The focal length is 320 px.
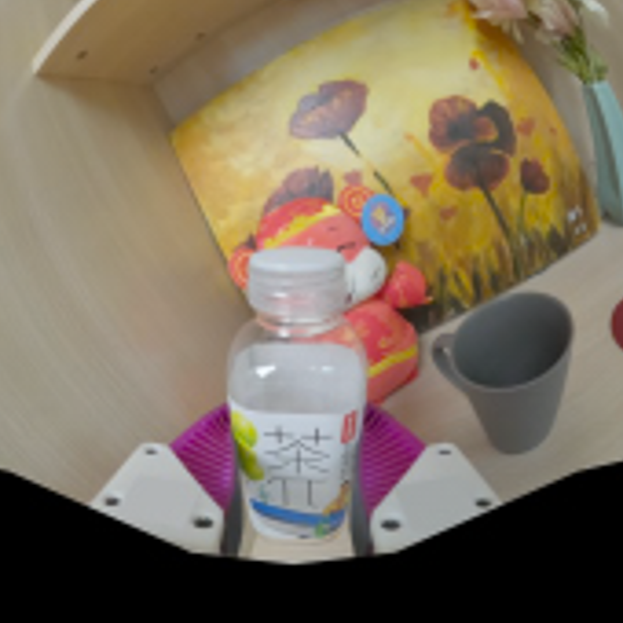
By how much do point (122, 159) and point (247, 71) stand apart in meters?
0.224

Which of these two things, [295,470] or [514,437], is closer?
[295,470]

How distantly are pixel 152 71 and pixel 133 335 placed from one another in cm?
38.8

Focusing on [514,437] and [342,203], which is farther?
[342,203]

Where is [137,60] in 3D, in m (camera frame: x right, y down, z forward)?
(-0.227, -0.321, 0.271)

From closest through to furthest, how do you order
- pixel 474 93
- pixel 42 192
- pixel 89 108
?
pixel 42 192
pixel 89 108
pixel 474 93

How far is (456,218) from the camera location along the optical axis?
334 millimetres

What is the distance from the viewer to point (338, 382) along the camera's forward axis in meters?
0.104

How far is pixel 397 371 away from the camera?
12.28 inches

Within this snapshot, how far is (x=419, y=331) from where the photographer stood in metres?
0.387

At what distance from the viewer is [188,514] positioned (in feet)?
0.220

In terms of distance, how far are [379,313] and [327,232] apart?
9.2cm

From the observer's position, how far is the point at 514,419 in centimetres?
16.1

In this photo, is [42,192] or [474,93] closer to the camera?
[42,192]

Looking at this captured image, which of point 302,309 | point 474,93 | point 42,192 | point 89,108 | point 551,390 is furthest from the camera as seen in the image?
point 474,93

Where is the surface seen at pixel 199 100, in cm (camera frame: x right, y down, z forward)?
(-16.4, -30.9, 37.8)

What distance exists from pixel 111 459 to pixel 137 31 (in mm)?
423

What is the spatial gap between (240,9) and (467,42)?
12.28 inches

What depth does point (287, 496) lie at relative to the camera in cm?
11.5

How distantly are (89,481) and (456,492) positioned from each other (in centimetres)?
20.3

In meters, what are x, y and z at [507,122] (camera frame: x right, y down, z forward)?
(0.245, -0.218, 0.283)

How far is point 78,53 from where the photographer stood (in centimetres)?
17.5

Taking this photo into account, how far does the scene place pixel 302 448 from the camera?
0.106 meters
